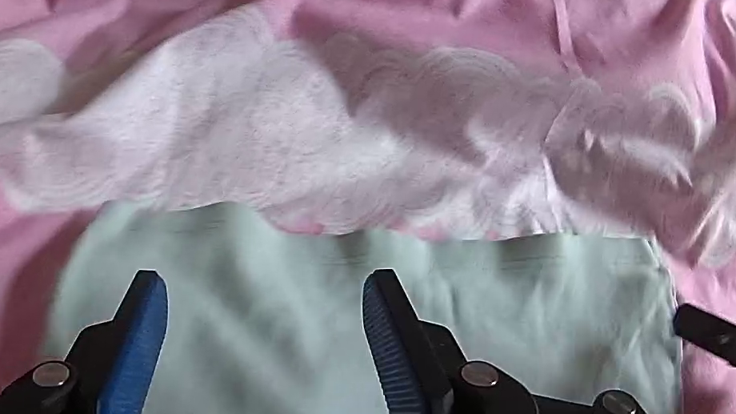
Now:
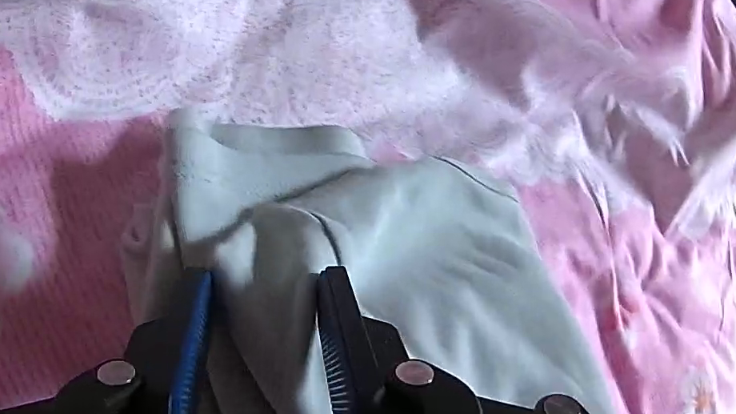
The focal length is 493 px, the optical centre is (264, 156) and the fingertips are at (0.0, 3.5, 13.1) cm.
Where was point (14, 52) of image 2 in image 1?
out of view
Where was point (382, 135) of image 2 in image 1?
[305, 209]
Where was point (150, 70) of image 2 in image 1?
[95, 172]
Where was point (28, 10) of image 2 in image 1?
out of view
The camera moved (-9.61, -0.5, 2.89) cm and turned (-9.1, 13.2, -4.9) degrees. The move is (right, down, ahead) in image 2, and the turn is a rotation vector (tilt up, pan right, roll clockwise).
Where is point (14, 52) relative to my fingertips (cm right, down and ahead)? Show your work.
Match in image 1: out of view, so can't triangulate
Depth by eye ~ 15.3 cm
Right of the camera ~ -8.7 cm
Down from the camera ~ -3.6 cm
From the fingertips = (right, down, depth) - fingertips = (-8.7, -3.6, 15.3) - (0.0, 3.5, 13.1) = (-8.7, -7.1, 2.2) cm
Between the fingers? no
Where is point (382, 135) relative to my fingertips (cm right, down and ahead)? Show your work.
Match in image 1: (305, 209)
Lens distortion: small
With the camera's turn undone = (305, 209) rotated by (9.1, -13.2, 4.9) degrees = (189, 129)
Disparity in x = 189 - 382 = -193 px
Pixels from centre = 189 - 264 = -75 px
Depth = (focal length * move right - pixels from centre * move ahead) / disparity = (493 * (-9.61) - (-75) * 2.89) / (-193) = (-4737.73 - (-216.75)) / (-193) = -4520.98 / (-193) = 23.4 cm
Right of the camera = (x - centre x) * depth / focal length = (382 - 264) * 23.4 / 493 = 5.6 cm
Down from the camera = (y - centre y) * depth / focal length = (135 - 156) * 23.4 / 493 = -1.0 cm
From the fingertips = (right, down, depth) - fingertips = (5.6, -1.0, 23.4) - (0.0, 3.5, 13.1) = (5.6, -4.5, 10.3) cm
Between the fingers? no
